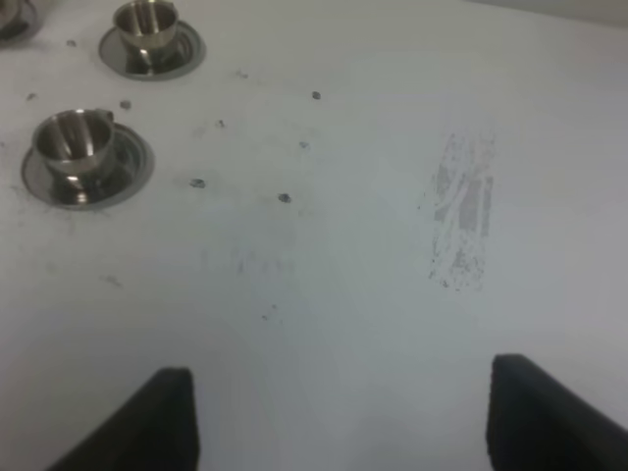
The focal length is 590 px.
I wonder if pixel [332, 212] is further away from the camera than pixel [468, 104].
Nope.
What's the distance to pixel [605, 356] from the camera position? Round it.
0.35 m.
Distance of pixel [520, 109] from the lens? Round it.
0.49 m.
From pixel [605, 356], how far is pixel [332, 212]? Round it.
0.19 m.
